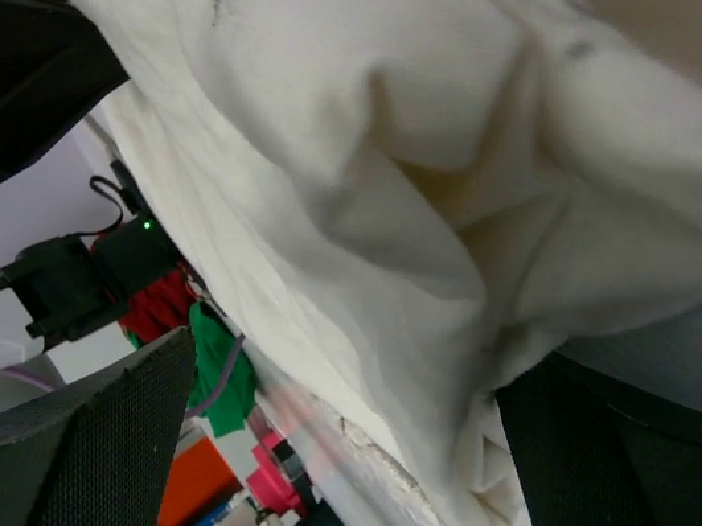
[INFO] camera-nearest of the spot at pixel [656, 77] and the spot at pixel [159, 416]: spot at pixel [656, 77]
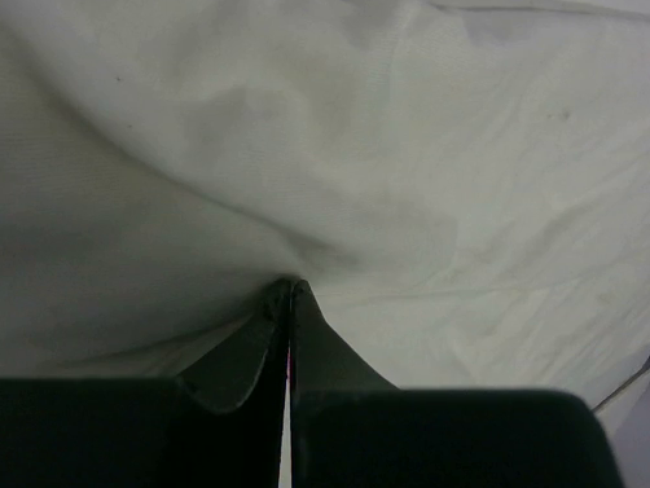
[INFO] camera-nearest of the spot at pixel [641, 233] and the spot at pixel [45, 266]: spot at pixel [45, 266]
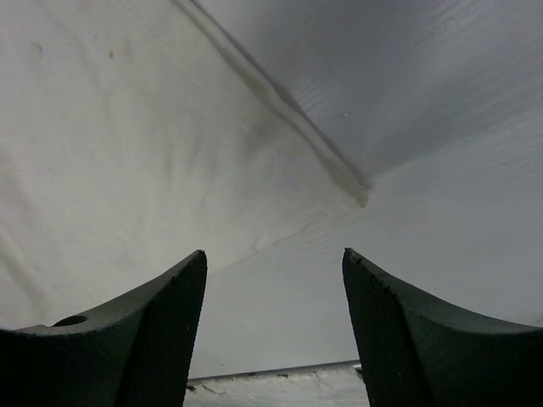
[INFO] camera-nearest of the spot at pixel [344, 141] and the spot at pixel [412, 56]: spot at pixel [412, 56]
